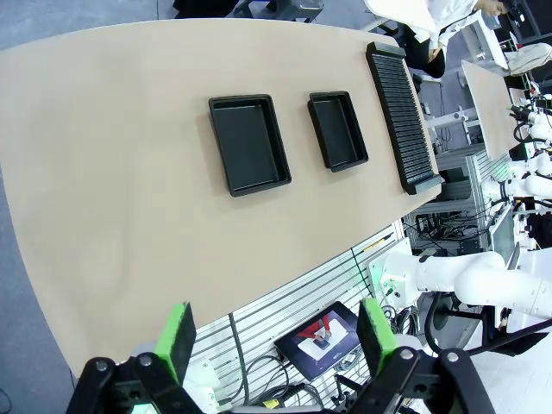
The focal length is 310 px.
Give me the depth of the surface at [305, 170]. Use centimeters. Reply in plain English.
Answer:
The camera is separated from the surface at [305, 170] by 68.7 centimeters.
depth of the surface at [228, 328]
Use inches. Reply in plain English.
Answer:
In camera coordinates, the surface at [228, 328] has a depth of 27.9 inches.
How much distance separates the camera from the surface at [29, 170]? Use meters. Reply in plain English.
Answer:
The distance between the lens and the surface at [29, 170] is 0.384 meters.
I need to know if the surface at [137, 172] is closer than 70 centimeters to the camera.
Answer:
yes
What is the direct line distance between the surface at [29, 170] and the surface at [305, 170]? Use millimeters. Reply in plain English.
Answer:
A string stretched from the surface at [29, 170] to the surface at [305, 170] would measure 554 millimeters.
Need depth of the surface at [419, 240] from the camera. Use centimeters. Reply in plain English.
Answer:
Relative to the camera, the surface at [419, 240] sits at a depth of 227.3 centimeters.
